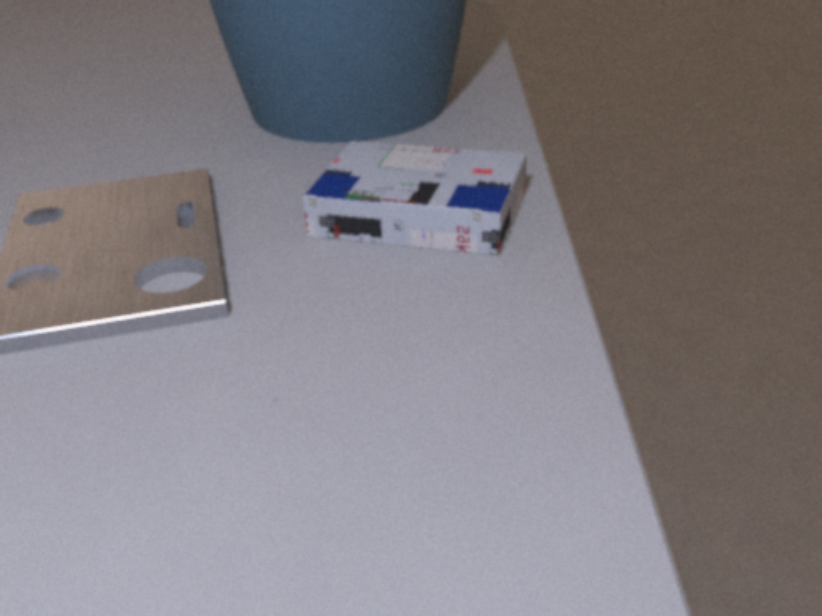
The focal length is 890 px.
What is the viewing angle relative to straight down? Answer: about 57°
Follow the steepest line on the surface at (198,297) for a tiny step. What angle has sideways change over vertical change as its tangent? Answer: about 88°
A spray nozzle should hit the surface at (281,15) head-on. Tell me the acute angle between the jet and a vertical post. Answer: about 81°
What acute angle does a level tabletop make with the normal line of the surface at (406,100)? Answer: about 13°
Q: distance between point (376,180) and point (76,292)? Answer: about 7 inches
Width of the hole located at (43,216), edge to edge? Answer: about 1 inch
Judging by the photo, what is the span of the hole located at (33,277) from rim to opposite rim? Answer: about 1 inch
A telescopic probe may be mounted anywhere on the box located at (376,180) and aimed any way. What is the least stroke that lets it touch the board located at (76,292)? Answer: about 2 inches
